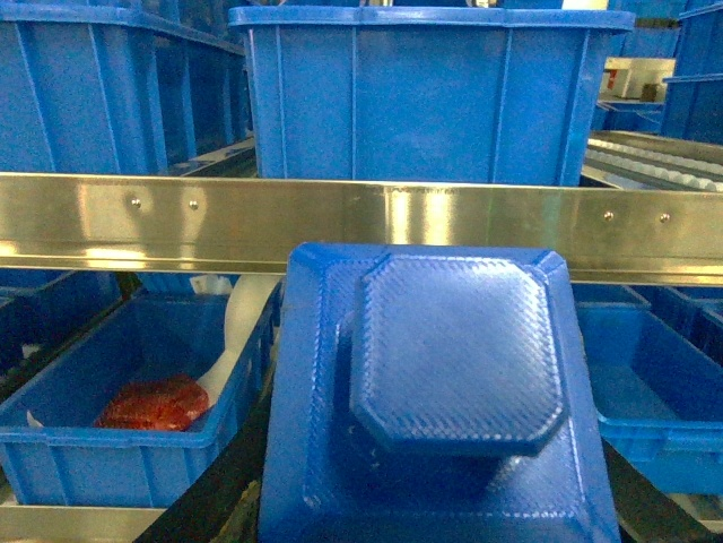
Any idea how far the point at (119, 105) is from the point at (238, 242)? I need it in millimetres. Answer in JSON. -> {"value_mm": 173}
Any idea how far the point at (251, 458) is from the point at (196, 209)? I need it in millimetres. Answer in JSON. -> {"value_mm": 387}
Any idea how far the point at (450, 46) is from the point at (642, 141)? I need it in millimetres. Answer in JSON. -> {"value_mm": 1014}
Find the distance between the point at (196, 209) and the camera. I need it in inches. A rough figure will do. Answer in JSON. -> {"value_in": 16}
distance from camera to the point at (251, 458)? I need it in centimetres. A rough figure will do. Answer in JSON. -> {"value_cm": 7}
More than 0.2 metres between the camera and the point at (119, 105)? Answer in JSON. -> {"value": true}
